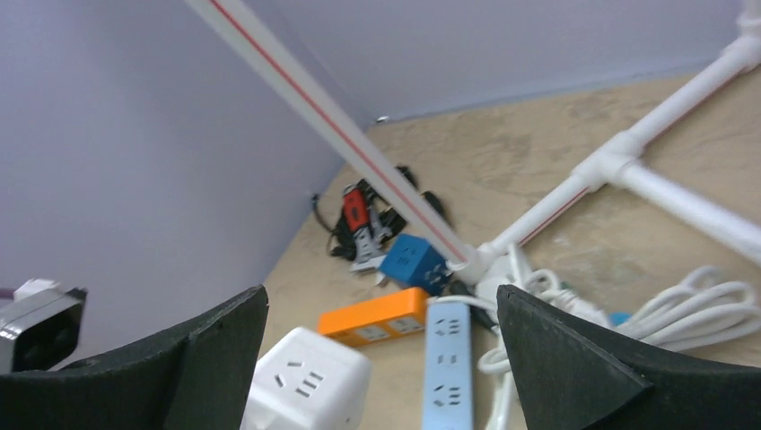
Query: To close up the space between the gripper and the white DELIXI cube socket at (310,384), which way should the gripper move sideways?
A) right B) left
Result: B) left
Query: When the orange block at (384,318) is moved over to the white DELIXI cube socket, does it end up farther from the camera or closer to it?
A) closer B) farther
Result: A) closer
